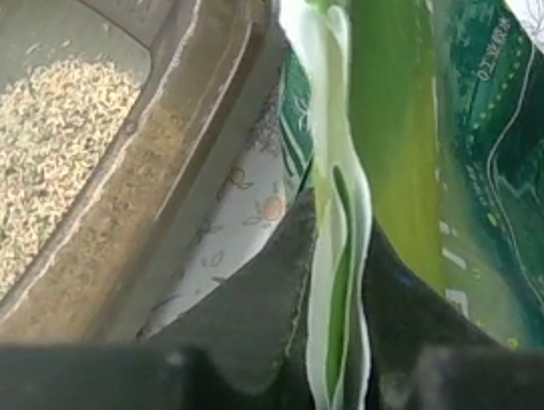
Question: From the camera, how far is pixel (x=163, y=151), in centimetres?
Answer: 36.8 centimetres.

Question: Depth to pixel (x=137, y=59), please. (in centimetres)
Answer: 48.3 centimetres.

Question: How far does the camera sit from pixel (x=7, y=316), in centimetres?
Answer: 36.3 centimetres.

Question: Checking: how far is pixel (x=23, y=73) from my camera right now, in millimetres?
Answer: 521 millimetres.

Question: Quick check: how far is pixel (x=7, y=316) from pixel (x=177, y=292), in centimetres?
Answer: 10.6 centimetres.

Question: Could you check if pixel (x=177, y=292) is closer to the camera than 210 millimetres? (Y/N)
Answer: N.

